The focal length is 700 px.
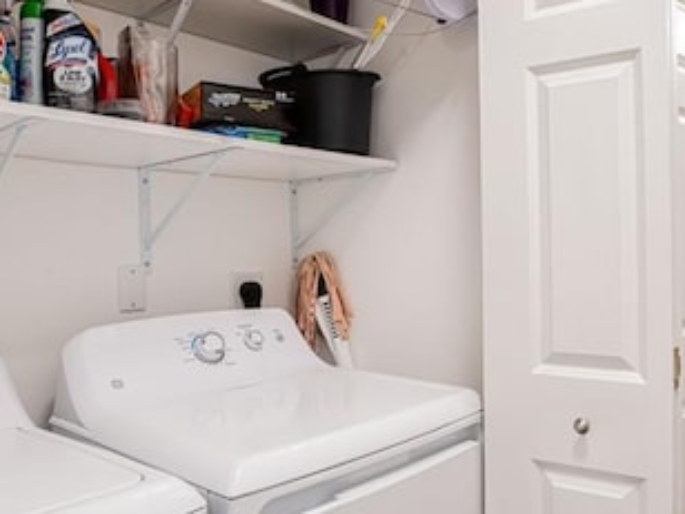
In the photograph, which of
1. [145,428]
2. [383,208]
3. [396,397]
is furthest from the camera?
[383,208]

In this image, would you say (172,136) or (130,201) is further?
(130,201)

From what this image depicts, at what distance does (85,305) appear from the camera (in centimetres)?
174

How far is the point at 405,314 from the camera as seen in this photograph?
6.42ft

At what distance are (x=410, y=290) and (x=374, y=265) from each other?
0.46ft

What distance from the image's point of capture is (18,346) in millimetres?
1624

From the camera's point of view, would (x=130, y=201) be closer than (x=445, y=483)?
No

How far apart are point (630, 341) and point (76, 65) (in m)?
1.19

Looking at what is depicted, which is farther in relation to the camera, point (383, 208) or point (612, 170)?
point (383, 208)

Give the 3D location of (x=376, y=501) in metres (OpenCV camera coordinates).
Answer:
(0.07, 0.45, 1.30)

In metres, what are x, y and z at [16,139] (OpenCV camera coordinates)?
(-0.62, -0.23, 1.39)

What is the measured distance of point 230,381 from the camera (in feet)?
5.52

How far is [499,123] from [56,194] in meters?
1.03

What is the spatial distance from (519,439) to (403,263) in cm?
62

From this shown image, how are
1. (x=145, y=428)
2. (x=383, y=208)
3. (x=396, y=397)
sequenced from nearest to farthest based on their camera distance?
(x=145, y=428) < (x=396, y=397) < (x=383, y=208)

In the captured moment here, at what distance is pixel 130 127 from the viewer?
1379mm

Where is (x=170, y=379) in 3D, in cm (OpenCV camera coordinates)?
(-37, 27, 157)

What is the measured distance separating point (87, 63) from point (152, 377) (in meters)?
0.66

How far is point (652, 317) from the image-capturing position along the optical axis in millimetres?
1319

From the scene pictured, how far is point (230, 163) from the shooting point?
1821mm

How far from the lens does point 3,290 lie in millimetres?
1599

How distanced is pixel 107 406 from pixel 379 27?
1.12 meters

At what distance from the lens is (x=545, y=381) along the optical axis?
147 centimetres
